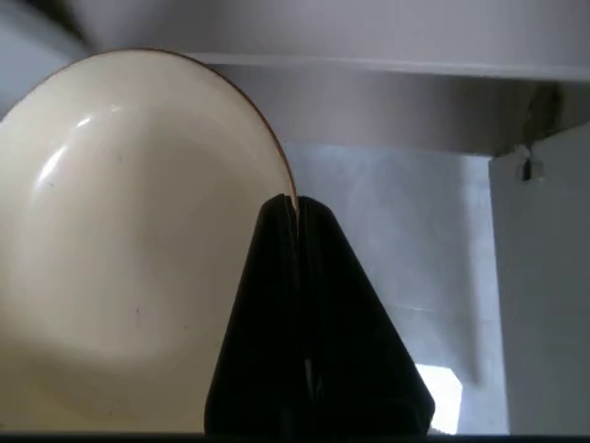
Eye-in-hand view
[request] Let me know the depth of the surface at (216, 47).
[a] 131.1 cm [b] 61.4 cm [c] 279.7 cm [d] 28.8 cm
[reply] [d] 28.8 cm
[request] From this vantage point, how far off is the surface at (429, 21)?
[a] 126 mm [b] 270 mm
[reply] [b] 270 mm
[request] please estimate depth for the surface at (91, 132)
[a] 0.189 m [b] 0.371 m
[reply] [a] 0.189 m
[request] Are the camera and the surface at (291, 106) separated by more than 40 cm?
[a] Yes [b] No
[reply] [a] Yes
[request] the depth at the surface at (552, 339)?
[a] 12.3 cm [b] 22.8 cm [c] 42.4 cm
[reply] [c] 42.4 cm
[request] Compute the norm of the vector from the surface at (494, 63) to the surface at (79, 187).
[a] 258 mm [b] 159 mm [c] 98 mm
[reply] [a] 258 mm
